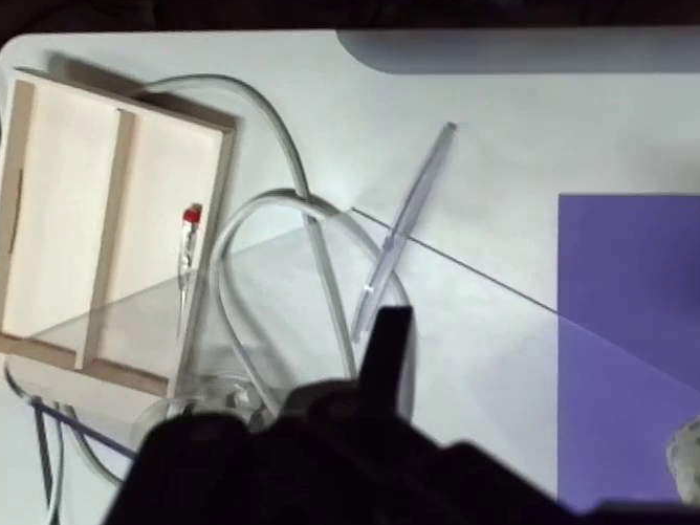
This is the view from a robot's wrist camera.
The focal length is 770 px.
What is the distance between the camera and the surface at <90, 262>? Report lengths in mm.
Looks like 746 millimeters.
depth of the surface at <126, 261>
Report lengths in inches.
About 29.0 inches.
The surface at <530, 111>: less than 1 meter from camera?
yes
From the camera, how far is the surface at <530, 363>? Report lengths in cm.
It's roughly 64.3 centimeters from the lens.
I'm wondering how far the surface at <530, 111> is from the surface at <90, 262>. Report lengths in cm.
Around 41.9 centimeters.
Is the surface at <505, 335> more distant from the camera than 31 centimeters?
yes
